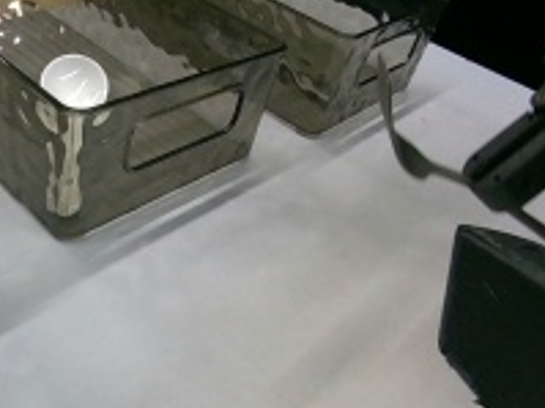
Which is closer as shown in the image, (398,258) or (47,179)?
(47,179)

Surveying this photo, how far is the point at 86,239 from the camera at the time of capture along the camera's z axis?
0.949 ft

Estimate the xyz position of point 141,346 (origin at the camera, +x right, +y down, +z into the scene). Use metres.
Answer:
(-0.057, 0.062, 0.250)

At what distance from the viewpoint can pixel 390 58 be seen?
0.456 meters

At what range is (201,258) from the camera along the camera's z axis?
0.302 m

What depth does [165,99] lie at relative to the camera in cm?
27.6

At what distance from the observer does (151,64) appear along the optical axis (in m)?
0.414

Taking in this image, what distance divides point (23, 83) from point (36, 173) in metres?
0.045

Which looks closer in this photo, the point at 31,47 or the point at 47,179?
the point at 47,179

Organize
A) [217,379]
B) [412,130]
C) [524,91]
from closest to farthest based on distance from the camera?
1. [217,379]
2. [412,130]
3. [524,91]

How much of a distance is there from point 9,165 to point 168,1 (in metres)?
0.164

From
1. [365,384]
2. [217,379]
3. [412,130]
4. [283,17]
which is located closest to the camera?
[217,379]

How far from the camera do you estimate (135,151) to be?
0.352 m

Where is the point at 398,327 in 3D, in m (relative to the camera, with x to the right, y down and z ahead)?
(0.060, 0.061, 0.306)

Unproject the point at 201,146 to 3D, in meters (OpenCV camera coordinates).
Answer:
(-0.040, -0.032, 0.330)

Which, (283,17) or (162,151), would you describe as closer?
(162,151)

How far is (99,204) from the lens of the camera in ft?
0.934

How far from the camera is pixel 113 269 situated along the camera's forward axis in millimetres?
279

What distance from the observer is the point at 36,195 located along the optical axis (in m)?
0.278

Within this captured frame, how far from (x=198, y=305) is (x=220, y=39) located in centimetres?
17.4

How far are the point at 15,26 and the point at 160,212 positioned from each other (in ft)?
0.747

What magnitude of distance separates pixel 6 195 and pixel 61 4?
22.4 cm

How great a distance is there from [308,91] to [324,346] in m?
0.191
